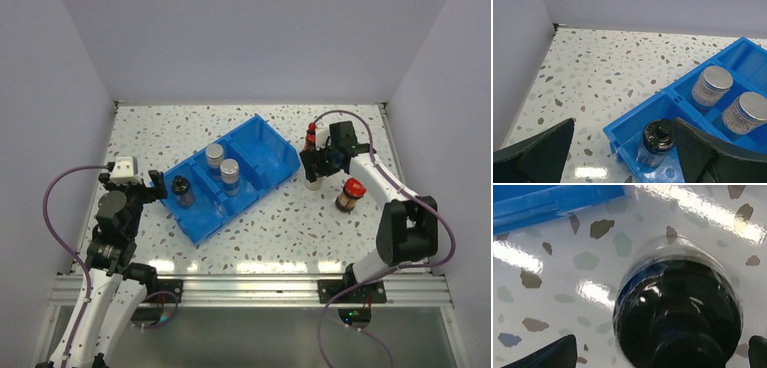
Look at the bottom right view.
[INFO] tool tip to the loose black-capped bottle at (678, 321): 4.7 centimeters
